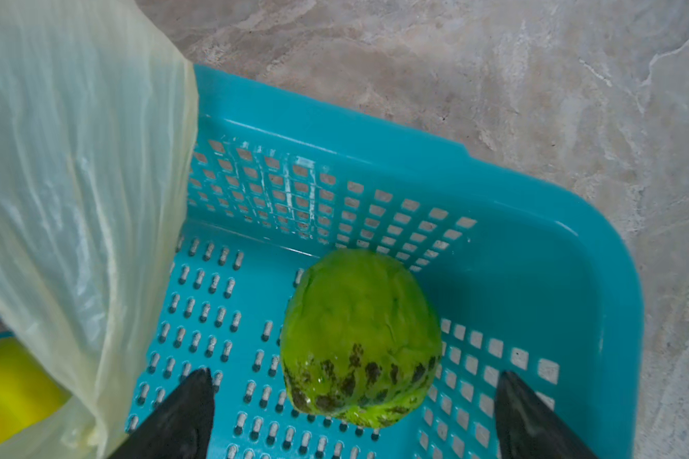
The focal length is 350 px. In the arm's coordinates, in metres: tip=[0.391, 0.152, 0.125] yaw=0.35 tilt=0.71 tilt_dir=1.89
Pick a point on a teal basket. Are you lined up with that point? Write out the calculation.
Teal basket: at (311, 179)
Going straight down, the gripper lands at: (348, 360)
Gap right in the image ≈ -0.014 m
Gap up in the image ≈ 0.061 m
Image right, in the arm's axes = (cos(yaw), sin(yaw)) = (cos(0.35), sin(0.35)) = (0.939, 0.343)
Image up, in the arm's axes = (-sin(yaw), cos(yaw)) = (-0.343, 0.939)
Move = gap right · image right + gap up · image up = -0.014 · (0.939, 0.343) + 0.061 · (-0.343, 0.939) = (-0.034, 0.052) m
Target = tip + move = (0.391, 0.152) + (-0.034, 0.052) = (0.357, 0.204) m
Length of the move = √((-0.034)² + 0.052²) = 0.062 m
Lined up (within 0.02 m)? 0.062 ≥ 0.02, so no
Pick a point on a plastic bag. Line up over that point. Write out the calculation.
Plastic bag: at (36, 91)
Going straight down, the gripper lands at: (348, 360)
Gap right in the image ≈ -0.075 m
Gap up in the image ≈ 0.068 m
Image right, in the arm's axes = (cos(yaw), sin(yaw)) = (cos(0.35), sin(0.35)) = (0.939, 0.343)
Image up, in the arm's axes = (-sin(yaw), cos(yaw)) = (-0.343, 0.939)
Move = gap right · image right + gap up · image up = -0.075 · (0.939, 0.343) + 0.068 · (-0.343, 0.939) = (-0.094, 0.038) m
Target = tip + move = (0.391, 0.152) + (-0.094, 0.038) = (0.297, 0.190) m
Length of the move = √((-0.094)² + 0.038²) = 0.101 m
Lined up to begin with (within 0.02 m)? 0.101 ≥ 0.02, so no
